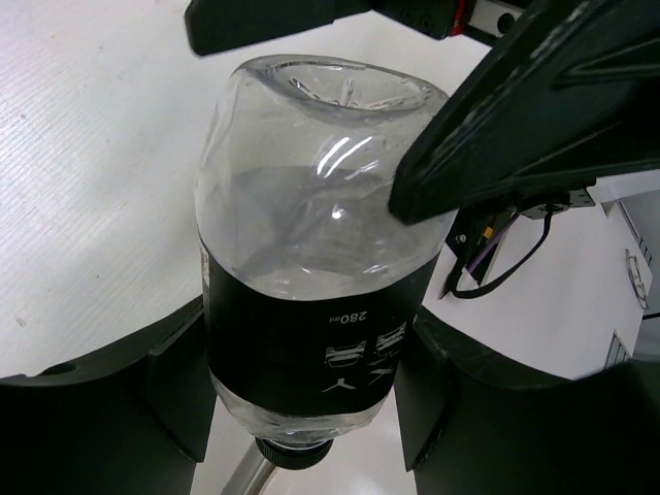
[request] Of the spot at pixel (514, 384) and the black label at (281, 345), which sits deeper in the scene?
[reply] The black label at (281, 345)
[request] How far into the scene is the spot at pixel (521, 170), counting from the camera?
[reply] Roughly 3.5 inches
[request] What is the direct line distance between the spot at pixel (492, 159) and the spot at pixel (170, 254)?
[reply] Roughly 11.1 inches
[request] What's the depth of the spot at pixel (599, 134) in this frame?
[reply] Roughly 3.7 inches
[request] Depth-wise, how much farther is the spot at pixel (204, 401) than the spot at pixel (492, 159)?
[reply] Roughly 1.5 inches
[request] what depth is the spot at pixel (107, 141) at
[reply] Roughly 11.7 inches
